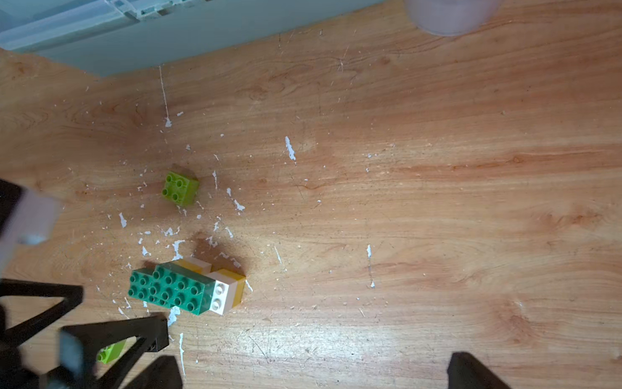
In the actual world, the spot at pixel x=167, y=234 is how far from the spot at pixel x=452, y=337? Use cm. Digits only.
Answer: 35.1
Depth estimate for the spot at pixel x=303, y=188, please. Use cm. Digits only.
Answer: 32.3
how far away is the spot at pixel x=498, y=160 from the camera in this shot
Use cm. Digits only.
Answer: 27.2
If I'm looking through this camera, how far away is the spot at pixel x=452, y=337? Use cm. Digits only.
Answer: 27.2
What's the camera depth reading for the spot at pixel x=303, y=228? Use cm. Digits only.
Answer: 32.0
In this picture, how far from the camera is the spot at pixel x=575, y=355? Use cm. Digits only.
Answer: 24.5
I want to know how far the spot at pixel x=303, y=188 is from the spot at pixel x=498, y=160. Use cm. Digits only.
Answer: 19.8
What distance is the spot at pixel x=167, y=234 from the camera at? Use cm. Digits only.
Answer: 36.8
